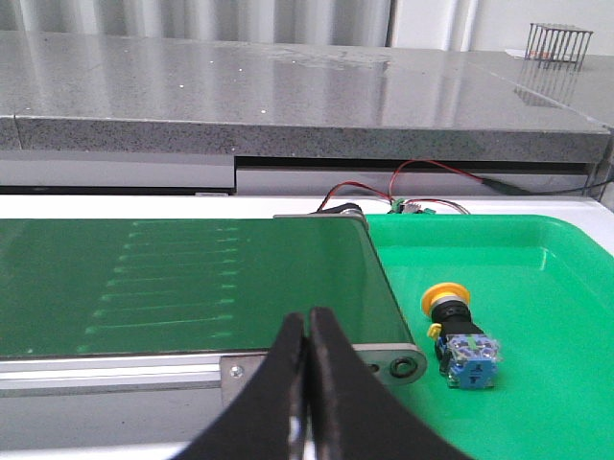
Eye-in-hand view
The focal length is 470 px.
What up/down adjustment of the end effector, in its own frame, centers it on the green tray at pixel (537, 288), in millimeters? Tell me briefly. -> Move 140 millimetres down.
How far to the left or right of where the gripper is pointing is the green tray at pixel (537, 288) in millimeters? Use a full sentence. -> The horizontal offset in the image from the tool tip to the green tray at pixel (537, 288) is 206 millimetres to the right.
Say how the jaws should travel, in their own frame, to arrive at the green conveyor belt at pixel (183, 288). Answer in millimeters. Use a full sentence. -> It's 81 millimetres to the left, 78 millimetres down and 170 millimetres forward.
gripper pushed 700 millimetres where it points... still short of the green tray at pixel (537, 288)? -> No.
